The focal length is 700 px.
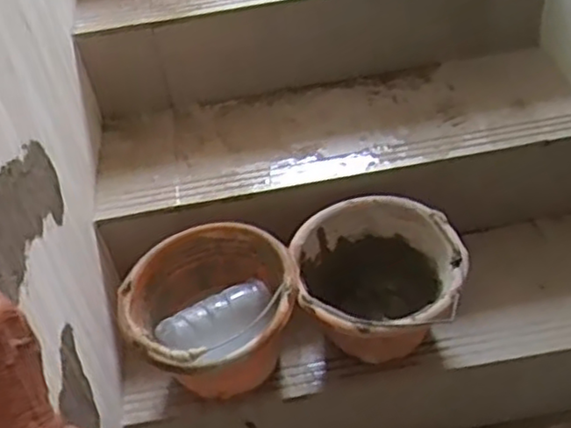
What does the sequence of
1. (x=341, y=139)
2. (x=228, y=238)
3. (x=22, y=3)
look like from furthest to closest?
(x=341, y=139)
(x=228, y=238)
(x=22, y=3)

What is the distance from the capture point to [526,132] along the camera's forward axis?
1027 mm

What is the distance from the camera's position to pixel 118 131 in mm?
1265

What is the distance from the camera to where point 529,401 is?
1.116 meters

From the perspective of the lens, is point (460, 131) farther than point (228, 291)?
Yes

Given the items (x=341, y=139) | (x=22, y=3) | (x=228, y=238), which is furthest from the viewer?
(x=341, y=139)

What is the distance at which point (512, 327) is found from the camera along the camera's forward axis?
1.020 m

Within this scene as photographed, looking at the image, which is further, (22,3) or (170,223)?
(170,223)

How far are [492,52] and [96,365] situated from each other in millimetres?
819

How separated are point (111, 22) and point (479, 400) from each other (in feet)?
2.837

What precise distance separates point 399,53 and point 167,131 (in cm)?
46.2

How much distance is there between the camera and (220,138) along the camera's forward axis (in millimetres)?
1169

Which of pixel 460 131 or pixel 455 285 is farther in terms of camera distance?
pixel 460 131

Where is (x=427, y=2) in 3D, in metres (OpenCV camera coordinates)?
(0.260, -0.388, 1.270)

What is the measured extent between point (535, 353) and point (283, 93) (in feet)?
1.939

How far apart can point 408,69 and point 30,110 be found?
70.4 cm

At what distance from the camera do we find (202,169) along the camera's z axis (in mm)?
1125

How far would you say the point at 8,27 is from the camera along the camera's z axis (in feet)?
2.712

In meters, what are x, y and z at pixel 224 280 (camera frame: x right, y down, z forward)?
(-0.093, 0.101, 1.069)

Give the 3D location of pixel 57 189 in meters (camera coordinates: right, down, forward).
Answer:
(-0.298, -0.032, 0.919)

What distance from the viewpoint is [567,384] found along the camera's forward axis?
1.083 meters

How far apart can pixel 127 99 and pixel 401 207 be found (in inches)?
21.48

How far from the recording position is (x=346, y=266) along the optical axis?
3.526 ft
